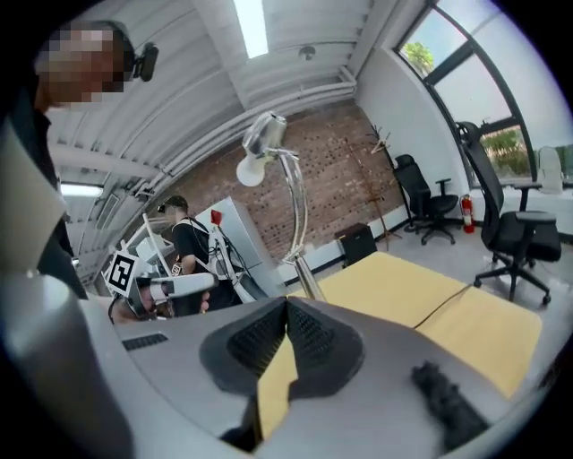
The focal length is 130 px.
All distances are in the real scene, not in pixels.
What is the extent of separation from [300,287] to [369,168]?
88.16 inches

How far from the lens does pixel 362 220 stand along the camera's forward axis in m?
2.06

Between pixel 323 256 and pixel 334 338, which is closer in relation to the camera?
pixel 334 338

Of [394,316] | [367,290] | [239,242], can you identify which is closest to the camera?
[394,316]

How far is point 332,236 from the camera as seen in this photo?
2092 millimetres

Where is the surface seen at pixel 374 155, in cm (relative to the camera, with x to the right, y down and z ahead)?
(148.6, -130.6, 191.9)

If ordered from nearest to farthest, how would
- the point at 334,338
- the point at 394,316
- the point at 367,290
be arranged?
the point at 334,338, the point at 394,316, the point at 367,290

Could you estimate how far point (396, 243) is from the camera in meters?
1.70

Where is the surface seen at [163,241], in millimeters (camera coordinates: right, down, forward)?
(-1918, 160, 1625)

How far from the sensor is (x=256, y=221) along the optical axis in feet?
6.80

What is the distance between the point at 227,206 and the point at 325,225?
1.43 metres

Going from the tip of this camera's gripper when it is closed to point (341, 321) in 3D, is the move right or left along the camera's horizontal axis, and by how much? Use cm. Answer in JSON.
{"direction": "right", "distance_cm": 4.1}

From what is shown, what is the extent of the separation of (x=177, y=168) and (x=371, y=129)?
11.031ft

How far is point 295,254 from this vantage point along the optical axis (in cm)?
23.2

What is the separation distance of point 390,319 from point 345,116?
2835 mm

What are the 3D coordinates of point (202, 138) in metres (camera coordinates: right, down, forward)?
(-1.201, -1.297, 1.481)

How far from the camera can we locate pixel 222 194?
2019mm

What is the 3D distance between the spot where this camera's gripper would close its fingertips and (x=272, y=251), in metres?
2.06

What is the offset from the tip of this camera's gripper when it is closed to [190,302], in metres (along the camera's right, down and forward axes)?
(-0.164, 0.071, 0.081)

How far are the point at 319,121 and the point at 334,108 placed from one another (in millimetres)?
438

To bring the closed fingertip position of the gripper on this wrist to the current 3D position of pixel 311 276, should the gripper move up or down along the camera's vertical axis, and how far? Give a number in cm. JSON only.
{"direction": "down", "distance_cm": 2.7}

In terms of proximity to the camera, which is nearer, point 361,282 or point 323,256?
point 361,282

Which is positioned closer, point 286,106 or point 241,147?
point 286,106

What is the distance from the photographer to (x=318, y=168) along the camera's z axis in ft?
6.45

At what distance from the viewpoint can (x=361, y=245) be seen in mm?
1593

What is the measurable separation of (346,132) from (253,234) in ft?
7.40

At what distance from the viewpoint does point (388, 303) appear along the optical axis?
0.925 ft
